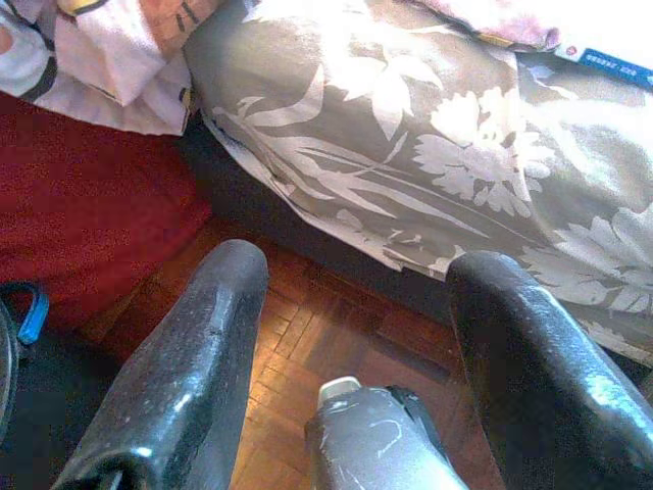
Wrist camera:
If I'm looking through this camera, how far away is the surface at [337, 31]?
A: 14.8 cm
B: 30.1 cm
-> B
If I'm looking through this camera, how far away is the surface at [606, 293]?
A: 15.9 cm
B: 7.3 cm
C: 75.8 cm
D: 34.7 cm
-> D
If I'm looking through this camera, how far away is the surface at [27, 256]?
A: 47.7 cm
B: 100.8 cm
-> A
